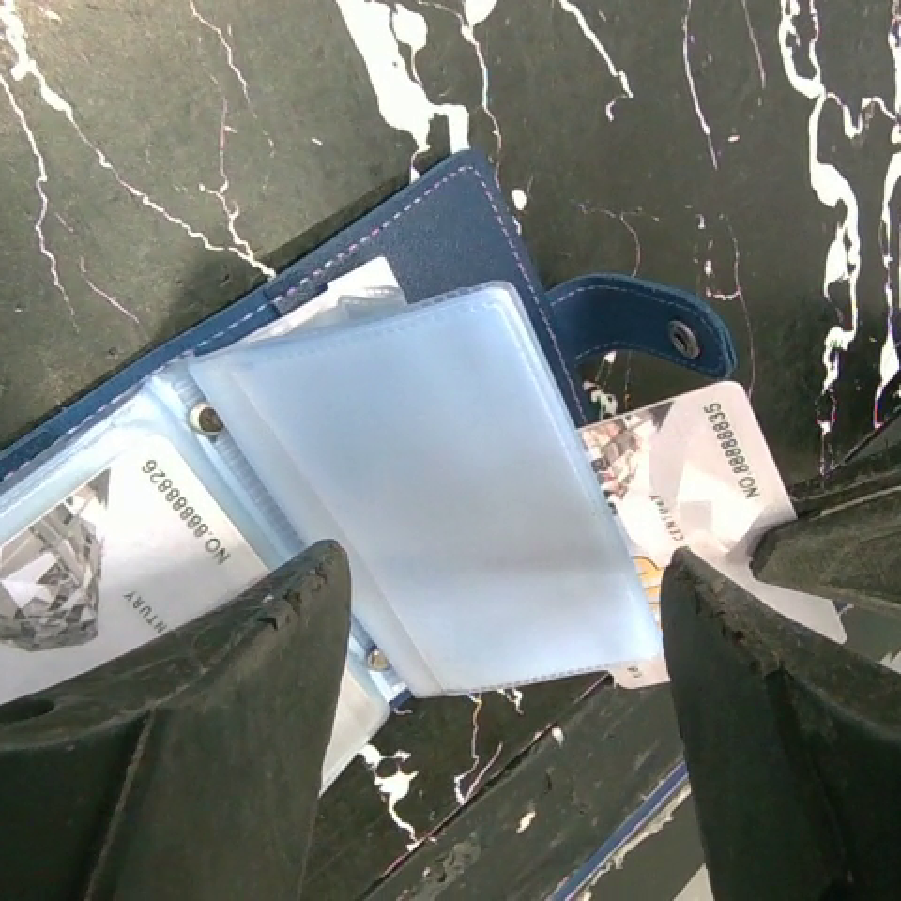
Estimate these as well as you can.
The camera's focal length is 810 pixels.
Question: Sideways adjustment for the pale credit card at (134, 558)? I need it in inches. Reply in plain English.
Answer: Lining my fingers up with the pale credit card at (134, 558) takes a sideways move of 2.5 inches left.

